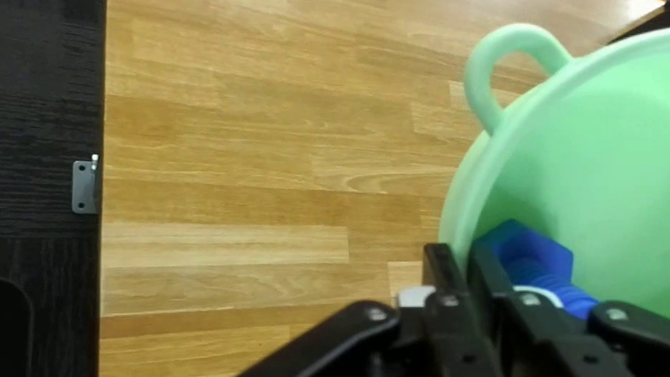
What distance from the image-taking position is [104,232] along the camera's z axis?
313 millimetres

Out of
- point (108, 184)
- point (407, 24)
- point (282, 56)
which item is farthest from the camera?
point (407, 24)

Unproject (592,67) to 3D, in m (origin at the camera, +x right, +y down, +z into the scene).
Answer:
(0.075, -0.035, 0.150)

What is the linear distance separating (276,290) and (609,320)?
261 millimetres

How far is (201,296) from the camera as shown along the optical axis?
328 mm

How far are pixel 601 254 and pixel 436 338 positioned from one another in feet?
0.43

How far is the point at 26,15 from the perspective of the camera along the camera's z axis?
102.8 cm

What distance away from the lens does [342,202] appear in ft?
1.27

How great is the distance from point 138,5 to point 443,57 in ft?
0.82

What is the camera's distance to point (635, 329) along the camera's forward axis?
10.9 centimetres

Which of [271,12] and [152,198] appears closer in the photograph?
[152,198]

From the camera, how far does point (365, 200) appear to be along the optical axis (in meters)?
0.40

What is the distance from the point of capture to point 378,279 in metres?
0.39

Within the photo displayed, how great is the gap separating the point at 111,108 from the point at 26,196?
29.21 inches

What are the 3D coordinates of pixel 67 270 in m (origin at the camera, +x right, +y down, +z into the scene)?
(-0.469, 0.147, 0.942)

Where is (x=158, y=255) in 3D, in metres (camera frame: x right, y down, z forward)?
(-0.107, 0.041, 0.323)

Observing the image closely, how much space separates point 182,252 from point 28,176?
2.538ft

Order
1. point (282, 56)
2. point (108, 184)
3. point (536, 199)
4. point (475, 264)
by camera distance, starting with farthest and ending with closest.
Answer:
point (282, 56), point (108, 184), point (536, 199), point (475, 264)

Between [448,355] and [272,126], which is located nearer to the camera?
[448,355]

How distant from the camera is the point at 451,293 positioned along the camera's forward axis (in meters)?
0.13

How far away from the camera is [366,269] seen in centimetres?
38.4

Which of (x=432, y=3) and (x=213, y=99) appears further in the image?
(x=432, y=3)

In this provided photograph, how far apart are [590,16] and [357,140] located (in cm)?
35.0
